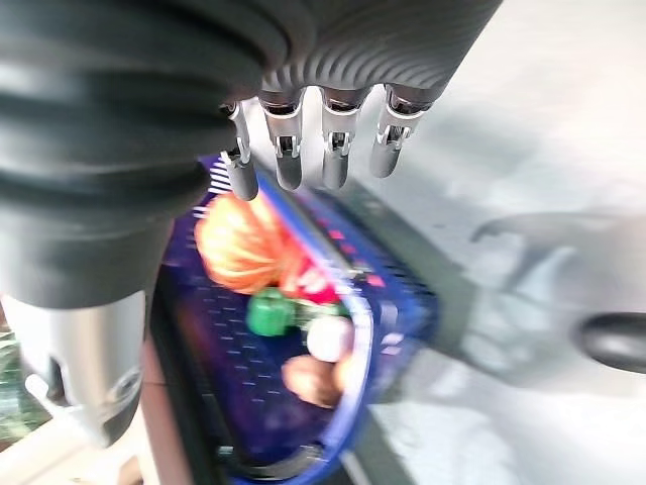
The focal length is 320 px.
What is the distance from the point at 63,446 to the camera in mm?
426

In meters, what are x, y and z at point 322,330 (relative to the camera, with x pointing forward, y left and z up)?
(0.465, -0.022, -0.107)

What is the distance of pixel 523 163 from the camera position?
500mm

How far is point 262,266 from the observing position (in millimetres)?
527

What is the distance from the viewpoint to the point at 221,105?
0.06 m

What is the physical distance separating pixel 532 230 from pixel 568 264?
66 millimetres

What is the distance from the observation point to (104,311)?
0.06m

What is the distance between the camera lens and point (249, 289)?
1.827ft

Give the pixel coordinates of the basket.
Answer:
(302, 354)

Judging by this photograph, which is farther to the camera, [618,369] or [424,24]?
[618,369]

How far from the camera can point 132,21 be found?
0.130ft

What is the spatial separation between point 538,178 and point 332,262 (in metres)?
0.40

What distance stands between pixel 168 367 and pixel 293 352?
0.644 ft

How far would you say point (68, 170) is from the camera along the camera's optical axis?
44mm

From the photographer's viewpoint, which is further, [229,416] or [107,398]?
[229,416]

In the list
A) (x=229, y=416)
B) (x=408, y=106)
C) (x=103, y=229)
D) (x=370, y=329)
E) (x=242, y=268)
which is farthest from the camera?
(x=242, y=268)

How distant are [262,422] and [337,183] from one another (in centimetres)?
38.0

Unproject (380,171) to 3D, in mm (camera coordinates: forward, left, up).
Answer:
(173, -39, 46)
